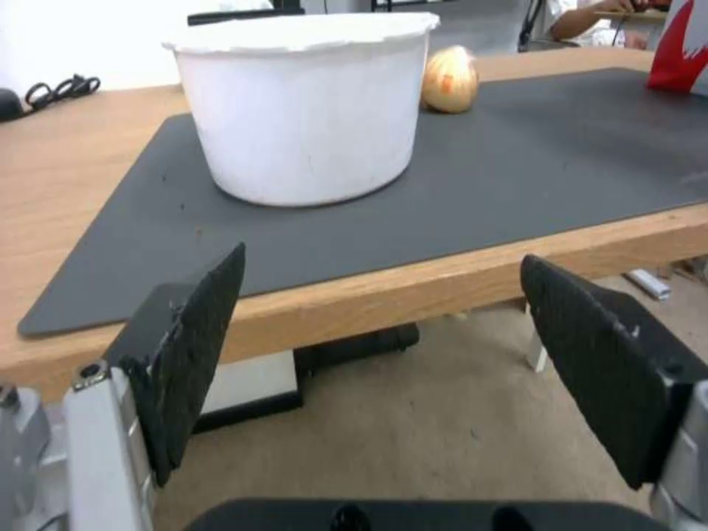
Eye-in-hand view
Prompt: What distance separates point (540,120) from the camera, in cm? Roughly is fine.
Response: Its depth is about 43 centimeters.

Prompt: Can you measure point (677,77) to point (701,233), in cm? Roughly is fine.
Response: Just about 36 centimeters.

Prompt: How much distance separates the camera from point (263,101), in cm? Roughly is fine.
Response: About 24 centimeters.

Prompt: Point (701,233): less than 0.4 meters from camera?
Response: yes

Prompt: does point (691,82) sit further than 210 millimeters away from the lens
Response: yes

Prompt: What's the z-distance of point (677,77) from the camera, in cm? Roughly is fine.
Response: 50 centimeters or so.

